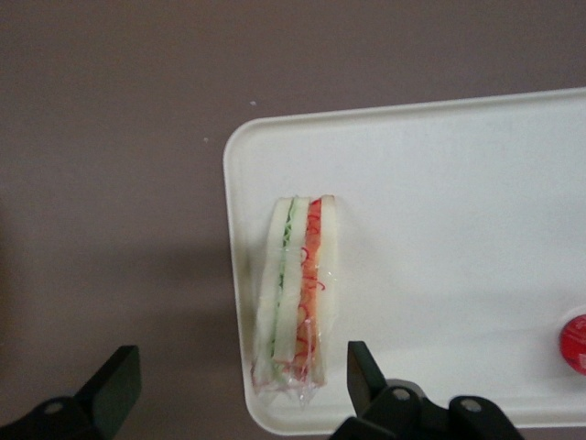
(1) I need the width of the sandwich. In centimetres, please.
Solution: 5.2
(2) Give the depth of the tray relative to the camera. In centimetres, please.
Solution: 29.1
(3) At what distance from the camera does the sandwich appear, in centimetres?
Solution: 23.8
